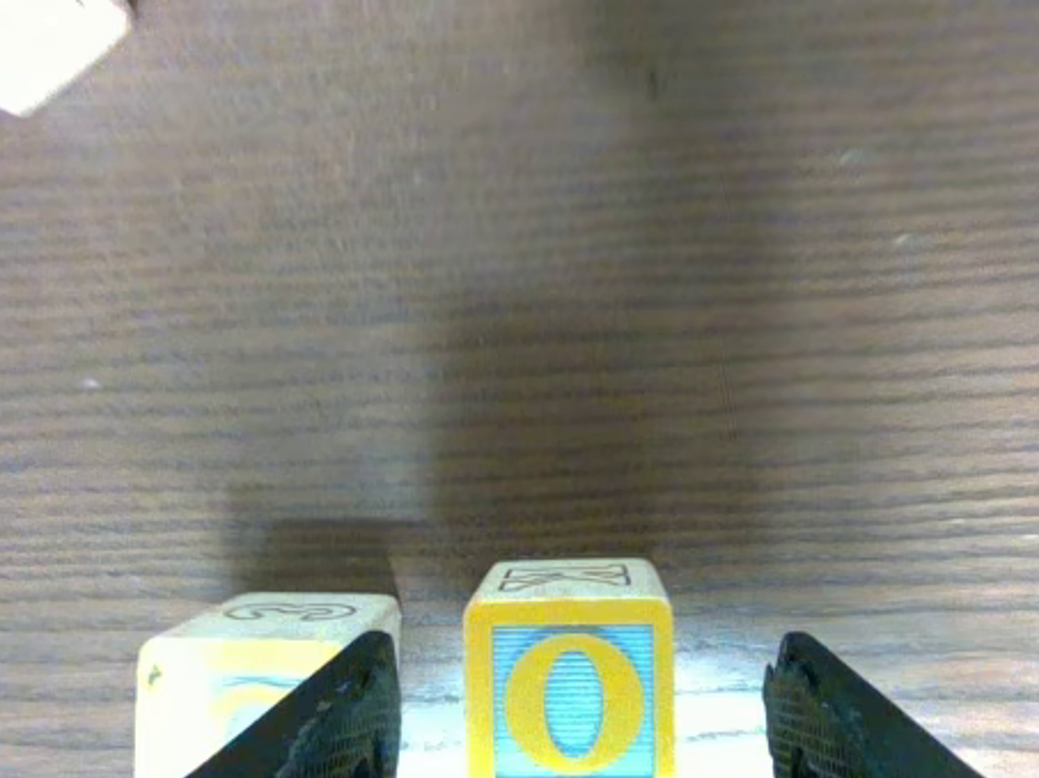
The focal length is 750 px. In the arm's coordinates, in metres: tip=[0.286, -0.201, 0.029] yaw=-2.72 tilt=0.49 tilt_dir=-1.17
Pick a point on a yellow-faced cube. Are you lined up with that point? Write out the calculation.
Yellow-faced cube: pixel (567, 620)
Going straight down, the gripper lands at: (569, 666)
Error right in the picture ≈ 0.000 m
Error up in the picture ≈ 0.007 m
Picture right, in the arm's axes = (cos(yaw), sin(yaw)) = (cos(-2.72), sin(-2.72)) = (-0.912, -0.409)
Picture up, in the arm's axes = (-sin(yaw), cos(yaw)) = (0.409, -0.912)
Move = error right × picture right + error up × picture up = 0.000 × (-0.912, -0.409) + 0.007 × (0.409, -0.912) = (0.003, -0.006) m
Goal = tip + move = (0.286, -0.201) + (0.003, -0.006) = (0.289, -0.207) m
Length of the move = √(0.003² + (-0.006)²) = 0.007 m
Lined up (within 0.02 m)? 0.007 < 0.02, so yes
